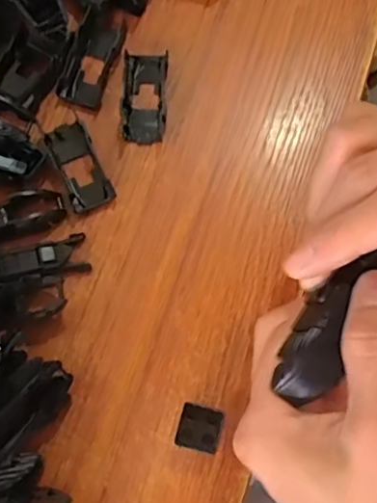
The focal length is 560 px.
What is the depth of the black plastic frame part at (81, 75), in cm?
31.2
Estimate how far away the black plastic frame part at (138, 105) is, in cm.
30.8
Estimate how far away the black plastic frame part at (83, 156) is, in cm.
29.7
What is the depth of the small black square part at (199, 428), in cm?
26.5
